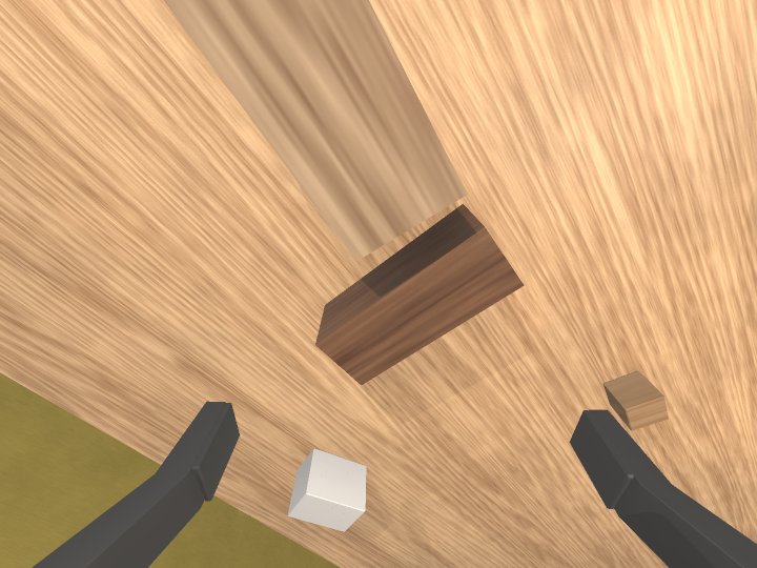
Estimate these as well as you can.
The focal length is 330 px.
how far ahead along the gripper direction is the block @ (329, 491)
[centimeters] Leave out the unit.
7.4
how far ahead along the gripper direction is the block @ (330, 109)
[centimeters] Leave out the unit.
5.2
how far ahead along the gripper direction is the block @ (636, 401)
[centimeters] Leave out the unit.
8.7
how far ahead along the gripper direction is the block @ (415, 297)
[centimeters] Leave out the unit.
6.5
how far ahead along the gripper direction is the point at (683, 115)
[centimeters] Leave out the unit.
10.6
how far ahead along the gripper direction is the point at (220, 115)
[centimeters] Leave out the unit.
10.1
